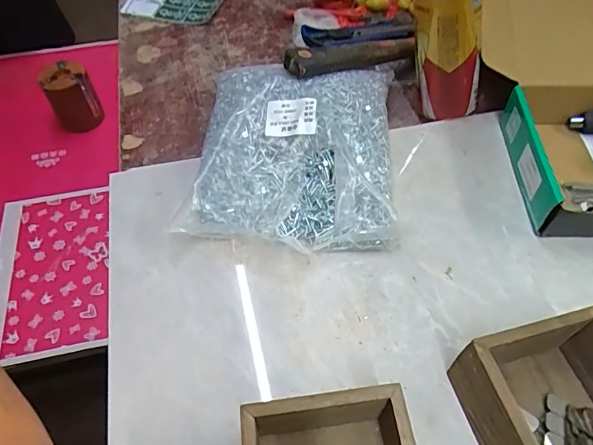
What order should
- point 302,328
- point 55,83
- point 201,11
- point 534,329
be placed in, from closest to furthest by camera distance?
point 534,329 < point 302,328 < point 201,11 < point 55,83

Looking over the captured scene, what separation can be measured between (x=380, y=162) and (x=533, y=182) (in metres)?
0.14

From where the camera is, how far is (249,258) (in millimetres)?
419

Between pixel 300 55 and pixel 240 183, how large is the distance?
0.466ft

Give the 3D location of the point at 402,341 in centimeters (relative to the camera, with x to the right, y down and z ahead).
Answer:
(8.4, 9.4, 37.6)

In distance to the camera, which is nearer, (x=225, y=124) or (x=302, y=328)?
(x=302, y=328)

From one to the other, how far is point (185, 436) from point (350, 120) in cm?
31.2

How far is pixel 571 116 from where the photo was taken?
0.51 metres

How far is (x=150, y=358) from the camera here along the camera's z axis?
0.37m

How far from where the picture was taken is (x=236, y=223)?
1.409 ft

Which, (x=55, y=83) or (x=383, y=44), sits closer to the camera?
(x=383, y=44)

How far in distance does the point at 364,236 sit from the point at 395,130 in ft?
0.54

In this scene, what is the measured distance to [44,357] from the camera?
637mm

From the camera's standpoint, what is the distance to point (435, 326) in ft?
1.26

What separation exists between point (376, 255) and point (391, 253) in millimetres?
14

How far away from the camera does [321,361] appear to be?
1.213 feet

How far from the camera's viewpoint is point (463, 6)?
0.44 m

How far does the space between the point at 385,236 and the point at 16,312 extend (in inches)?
22.00

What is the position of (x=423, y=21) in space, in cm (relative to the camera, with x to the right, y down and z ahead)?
(12.5, -19.7, 46.5)

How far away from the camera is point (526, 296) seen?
1.327 feet

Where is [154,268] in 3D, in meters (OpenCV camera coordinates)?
(-0.127, 0.041, 0.423)

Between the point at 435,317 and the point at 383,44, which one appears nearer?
the point at 435,317

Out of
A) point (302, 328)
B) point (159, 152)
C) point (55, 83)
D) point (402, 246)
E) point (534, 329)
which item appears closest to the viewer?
point (534, 329)
